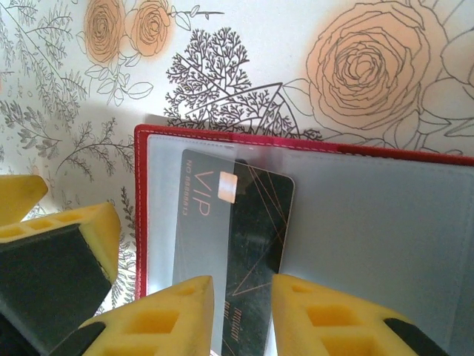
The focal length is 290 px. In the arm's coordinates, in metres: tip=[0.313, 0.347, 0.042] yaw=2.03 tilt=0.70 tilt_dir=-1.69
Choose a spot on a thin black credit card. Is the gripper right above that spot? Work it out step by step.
Thin black credit card: pixel (234, 207)
Where the gripper would land: (274, 266)
Gap right in the picture ~ -0.018 m
Gap up in the picture ~ 0.021 m
Picture right, in the arm's axes = (cos(yaw), sin(yaw)) = (cos(2.03), sin(2.03)) = (-0.443, 0.896)
Picture up, in the arm's axes = (-sin(yaw), cos(yaw)) = (-0.896, -0.443)
Move = gap right * picture right + gap up * picture up = -0.018 * (-0.443, 0.896) + 0.021 * (-0.896, -0.443) = (-0.011, -0.025) m
Target = tip + move = (0.313, 0.347) + (-0.011, -0.025) = (0.302, 0.322) m
Length of the move = sqrt((-0.011)**2 + (-0.025)**2) = 0.027 m
Lined up (within 0.02 m)? 0.027 >= 0.02, so no
